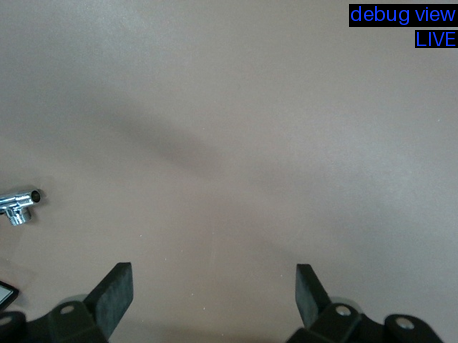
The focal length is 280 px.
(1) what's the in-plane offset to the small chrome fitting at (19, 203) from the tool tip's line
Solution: Left: 22.7 centimeters; up: 1.7 centimeters
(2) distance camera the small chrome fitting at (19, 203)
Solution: 30.8 centimeters
